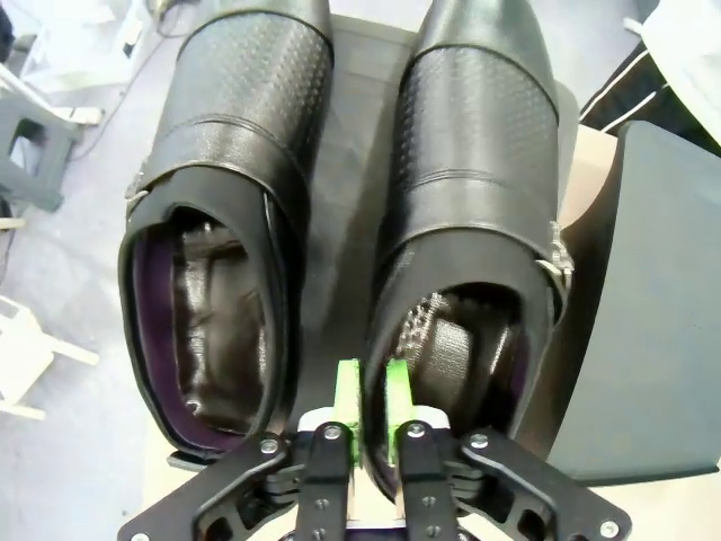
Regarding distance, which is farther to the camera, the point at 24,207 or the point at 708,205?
the point at 24,207

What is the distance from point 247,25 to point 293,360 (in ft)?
0.499

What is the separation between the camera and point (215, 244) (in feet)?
0.656

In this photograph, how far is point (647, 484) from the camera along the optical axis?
0.955 feet

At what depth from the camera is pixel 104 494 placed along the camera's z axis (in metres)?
1.096

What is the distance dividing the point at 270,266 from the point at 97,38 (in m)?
1.680

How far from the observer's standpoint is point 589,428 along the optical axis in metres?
0.228

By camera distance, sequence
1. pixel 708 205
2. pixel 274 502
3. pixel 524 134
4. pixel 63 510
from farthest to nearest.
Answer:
1. pixel 63 510
2. pixel 708 205
3. pixel 524 134
4. pixel 274 502

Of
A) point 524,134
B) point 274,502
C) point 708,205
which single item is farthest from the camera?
point 708,205

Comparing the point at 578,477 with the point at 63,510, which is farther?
the point at 63,510

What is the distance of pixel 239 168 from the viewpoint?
5.07 inches

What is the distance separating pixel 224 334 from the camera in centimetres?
19.8

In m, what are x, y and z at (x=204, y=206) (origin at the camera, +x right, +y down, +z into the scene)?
(-0.048, -0.021, 0.120)

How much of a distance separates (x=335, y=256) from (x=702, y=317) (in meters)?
0.263

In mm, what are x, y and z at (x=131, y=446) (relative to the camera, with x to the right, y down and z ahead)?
(-760, 576, 1120)

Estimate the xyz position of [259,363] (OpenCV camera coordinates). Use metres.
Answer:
(-0.050, 0.045, 0.196)

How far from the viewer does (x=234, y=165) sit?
129 millimetres

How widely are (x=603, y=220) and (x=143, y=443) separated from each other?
54.19 inches

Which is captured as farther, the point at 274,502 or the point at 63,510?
the point at 63,510

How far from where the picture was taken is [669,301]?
21.6 centimetres

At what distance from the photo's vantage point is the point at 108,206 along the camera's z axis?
1.213 meters

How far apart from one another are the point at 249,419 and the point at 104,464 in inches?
54.28
